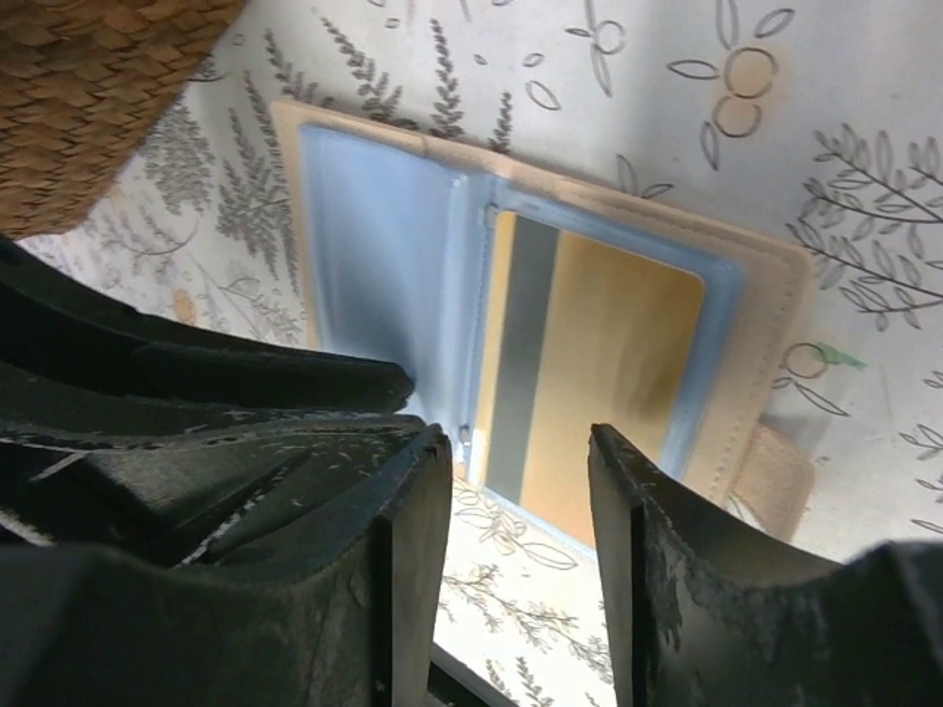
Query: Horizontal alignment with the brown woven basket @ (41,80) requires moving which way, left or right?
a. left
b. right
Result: a.
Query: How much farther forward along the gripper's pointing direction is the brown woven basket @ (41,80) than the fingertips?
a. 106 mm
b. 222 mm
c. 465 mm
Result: a.
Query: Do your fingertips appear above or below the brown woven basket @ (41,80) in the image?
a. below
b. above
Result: a.
